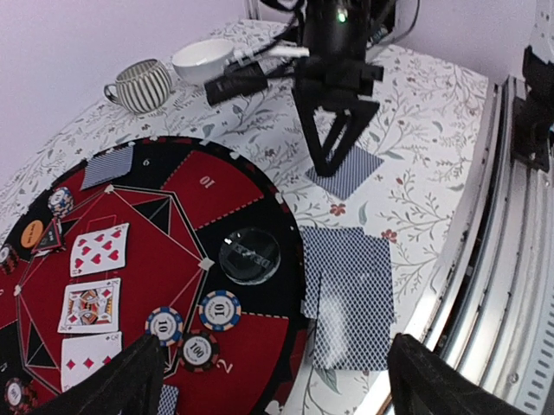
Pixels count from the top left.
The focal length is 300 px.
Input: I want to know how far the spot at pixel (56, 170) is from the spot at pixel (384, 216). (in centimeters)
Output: 53.1
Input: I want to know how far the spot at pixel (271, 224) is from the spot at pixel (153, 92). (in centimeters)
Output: 32.5
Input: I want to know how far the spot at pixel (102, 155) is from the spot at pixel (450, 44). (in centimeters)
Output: 74.1
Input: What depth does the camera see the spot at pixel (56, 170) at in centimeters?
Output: 43.1
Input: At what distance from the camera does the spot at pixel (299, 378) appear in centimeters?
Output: 21.6
